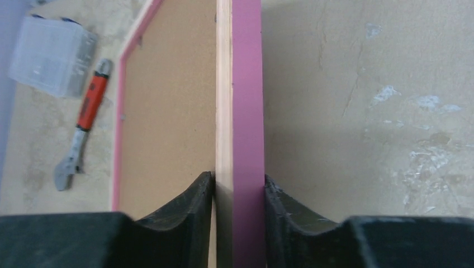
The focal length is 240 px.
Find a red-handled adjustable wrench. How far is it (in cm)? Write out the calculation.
Pixel: (68, 167)
Edges: (60, 190), (111, 65)
Span in pixels = √((111 - 60)² + (190 - 65)²) = 135 px
True span ≈ 24.6 cm
Depth = focal length · true span / span in pixels = 240 · 24.6 / 135 = 43.7 cm
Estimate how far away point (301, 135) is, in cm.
27.3
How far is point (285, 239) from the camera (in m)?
0.068
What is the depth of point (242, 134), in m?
0.116
